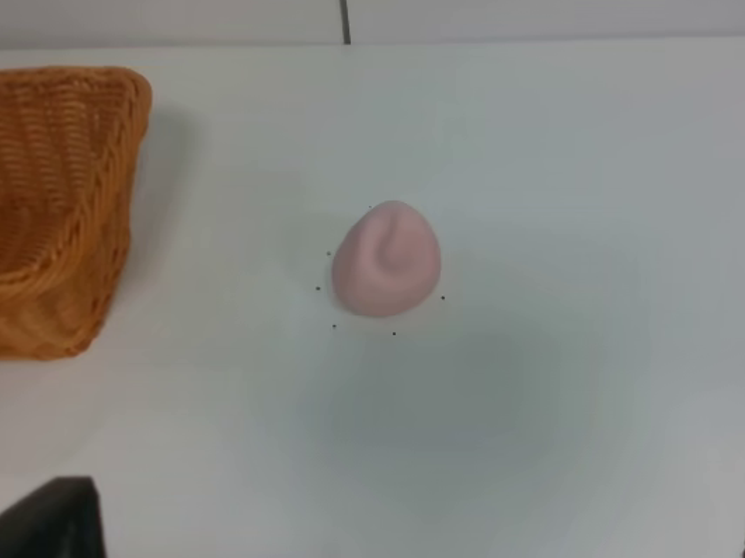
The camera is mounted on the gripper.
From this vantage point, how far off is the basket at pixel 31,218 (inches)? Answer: I'd estimate 22.2 inches.
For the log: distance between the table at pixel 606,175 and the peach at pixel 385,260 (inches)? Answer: Roughly 7.4 inches in a straight line.
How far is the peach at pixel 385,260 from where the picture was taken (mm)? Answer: Close to 480 millimeters.
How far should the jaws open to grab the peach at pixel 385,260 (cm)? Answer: 7.1 centimeters
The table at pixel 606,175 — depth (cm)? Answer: I'd say 57.8 centimeters.
